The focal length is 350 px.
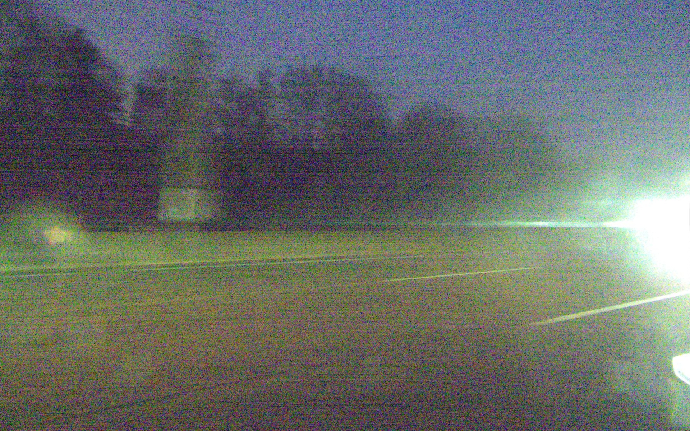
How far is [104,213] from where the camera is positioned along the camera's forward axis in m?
31.6

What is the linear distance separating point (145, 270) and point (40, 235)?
3.15 meters

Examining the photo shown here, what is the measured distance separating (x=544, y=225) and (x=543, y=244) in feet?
13.2

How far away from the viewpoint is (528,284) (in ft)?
26.2

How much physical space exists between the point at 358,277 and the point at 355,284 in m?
0.97

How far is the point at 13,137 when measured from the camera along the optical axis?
3608cm

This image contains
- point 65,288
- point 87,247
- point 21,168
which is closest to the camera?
point 65,288

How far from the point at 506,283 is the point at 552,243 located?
49.1 feet

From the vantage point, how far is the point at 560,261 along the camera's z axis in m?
12.3

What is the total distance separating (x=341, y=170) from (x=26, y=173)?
3780 cm

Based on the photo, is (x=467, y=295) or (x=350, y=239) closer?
(x=467, y=295)

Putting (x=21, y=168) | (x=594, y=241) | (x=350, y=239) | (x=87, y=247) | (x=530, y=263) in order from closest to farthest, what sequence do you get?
(x=87, y=247), (x=530, y=263), (x=350, y=239), (x=594, y=241), (x=21, y=168)

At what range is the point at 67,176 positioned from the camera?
34243 mm

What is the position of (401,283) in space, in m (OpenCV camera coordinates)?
(1.22, 1.43, 8.07)

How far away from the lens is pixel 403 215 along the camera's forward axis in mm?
49068

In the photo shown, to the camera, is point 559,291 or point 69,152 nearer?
point 559,291

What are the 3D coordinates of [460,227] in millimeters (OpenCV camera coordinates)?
(6230, 484, 19460)

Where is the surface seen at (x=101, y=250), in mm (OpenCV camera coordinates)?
(-6927, 875, 9965)

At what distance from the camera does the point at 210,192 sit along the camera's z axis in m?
12.1

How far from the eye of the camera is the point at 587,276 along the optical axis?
30.3 feet

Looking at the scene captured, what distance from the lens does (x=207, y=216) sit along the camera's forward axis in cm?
1213

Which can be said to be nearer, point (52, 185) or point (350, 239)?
point (350, 239)

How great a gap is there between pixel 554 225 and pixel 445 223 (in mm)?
10399
